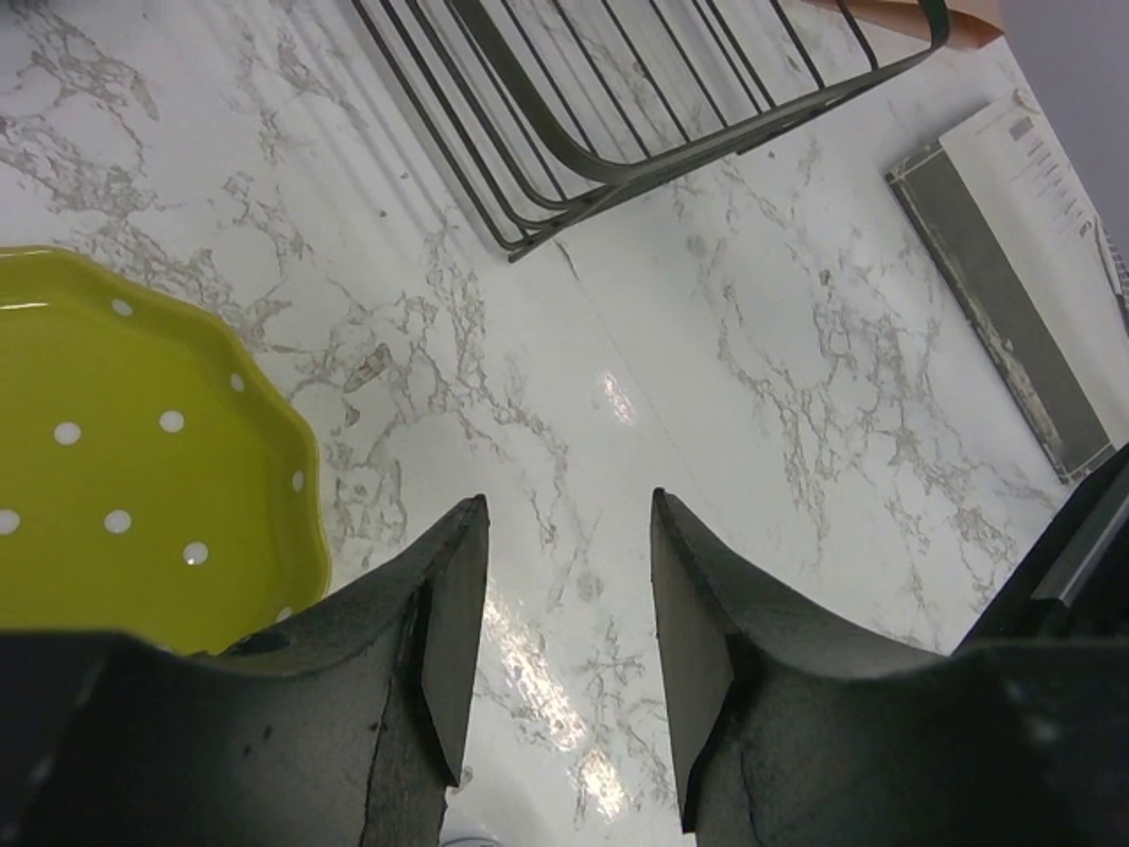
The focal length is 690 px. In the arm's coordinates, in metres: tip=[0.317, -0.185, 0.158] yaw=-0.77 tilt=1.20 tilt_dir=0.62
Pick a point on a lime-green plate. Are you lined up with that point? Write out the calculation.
Lime-green plate: pixel (159, 468)
Going straight down, the gripper lands at: (420, 566)
Offset right in the image ≈ -0.095 m
Offset up in the image ≈ 0.029 m
Image right, in the arm's axes = (cos(yaw), sin(yaw)) = (cos(-0.77), sin(-0.77)) = (0.718, -0.696)
Image up, in the arm's axes = (-sin(yaw), cos(yaw)) = (0.696, 0.718)
Move = offset right · image right + offset up · image up = -0.095 · (0.718, -0.696) + 0.029 · (0.696, 0.718) = (-0.048, 0.087) m
Target = tip + move = (0.317, -0.185) + (-0.048, 0.087) = (0.269, -0.098) m
Distance to move = √((-0.048)² + 0.087²) = 0.099 m
Lined up (within 0.02 m)? 0.099 ≥ 0.02, so no
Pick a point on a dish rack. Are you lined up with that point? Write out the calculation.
Dish rack: pixel (593, 101)
Going straight down, the gripper lands at: (420, 566)
Offset right in the image ≈ 0.077 m
Offset up in the image ≈ 0.247 m
Image right, in the arm's axes = (cos(yaw), sin(yaw)) = (cos(-0.77), sin(-0.77)) = (0.718, -0.696)
Image up, in the arm's axes = (-sin(yaw), cos(yaw)) = (0.696, 0.718)
Move = offset right · image right + offset up · image up = 0.077 · (0.718, -0.696) + 0.247 · (0.696, 0.718) = (0.227, 0.124) m
Target = tip + move = (0.317, -0.185) + (0.227, 0.124) = (0.544, -0.061) m
Distance to move = √(0.227² + 0.124²) = 0.259 m
Lined up (within 0.02 m)? 0.259 ≥ 0.02, so no
